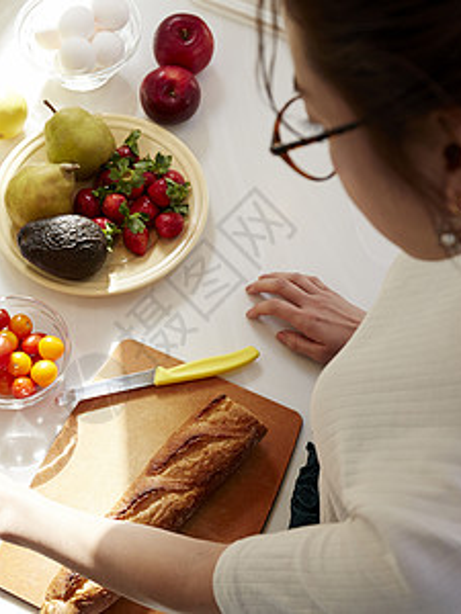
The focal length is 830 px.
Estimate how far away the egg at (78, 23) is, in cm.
133.5
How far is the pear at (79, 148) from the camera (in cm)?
125.6
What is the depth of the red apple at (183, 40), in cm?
136.5
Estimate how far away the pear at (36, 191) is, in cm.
122.6
